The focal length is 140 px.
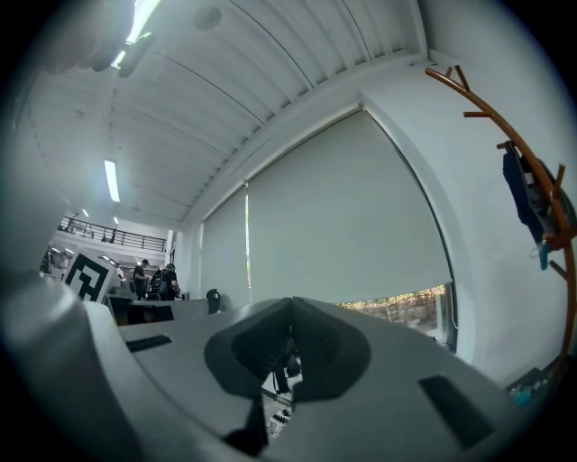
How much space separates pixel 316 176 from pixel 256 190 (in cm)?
86.9

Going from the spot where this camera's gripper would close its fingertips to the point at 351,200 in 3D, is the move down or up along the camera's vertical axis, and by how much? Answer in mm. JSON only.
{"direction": "up", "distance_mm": 298}

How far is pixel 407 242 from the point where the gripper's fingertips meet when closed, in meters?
0.910

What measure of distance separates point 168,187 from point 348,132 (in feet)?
10.147

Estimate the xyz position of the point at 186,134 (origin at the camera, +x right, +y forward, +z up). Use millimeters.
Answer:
(-1372, 1293, 1301)

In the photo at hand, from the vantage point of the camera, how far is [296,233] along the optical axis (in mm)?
1179

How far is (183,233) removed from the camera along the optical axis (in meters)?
3.257

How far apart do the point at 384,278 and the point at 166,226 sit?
15.240ft

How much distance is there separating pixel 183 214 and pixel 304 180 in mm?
3475

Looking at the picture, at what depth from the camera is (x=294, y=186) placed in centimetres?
130.4

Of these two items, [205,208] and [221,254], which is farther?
[205,208]

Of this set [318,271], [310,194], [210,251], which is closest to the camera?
[318,271]

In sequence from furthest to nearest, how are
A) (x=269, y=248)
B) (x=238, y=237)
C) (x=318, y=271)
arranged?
(x=238, y=237), (x=269, y=248), (x=318, y=271)

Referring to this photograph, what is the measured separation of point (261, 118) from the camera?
1.366m

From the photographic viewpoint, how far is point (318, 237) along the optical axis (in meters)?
1.042

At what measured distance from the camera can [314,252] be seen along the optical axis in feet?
3.417

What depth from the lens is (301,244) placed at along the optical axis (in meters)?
1.124

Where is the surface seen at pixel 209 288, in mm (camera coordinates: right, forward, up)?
(-1404, 2069, -936)

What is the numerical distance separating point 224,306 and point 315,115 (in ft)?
8.586

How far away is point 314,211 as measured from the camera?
1.114 metres

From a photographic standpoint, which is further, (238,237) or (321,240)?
(238,237)

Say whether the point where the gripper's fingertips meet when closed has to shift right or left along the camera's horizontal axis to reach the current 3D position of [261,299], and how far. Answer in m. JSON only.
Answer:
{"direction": "left", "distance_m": 0.295}

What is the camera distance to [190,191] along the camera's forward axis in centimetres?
236.3

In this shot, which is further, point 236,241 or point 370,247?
point 236,241

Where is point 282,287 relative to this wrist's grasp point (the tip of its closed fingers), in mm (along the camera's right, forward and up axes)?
(-66, 1046, -415)

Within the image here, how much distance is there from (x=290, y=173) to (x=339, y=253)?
0.961 m

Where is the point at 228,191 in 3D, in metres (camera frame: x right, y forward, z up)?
(-1.053, 2.135, 0.716)
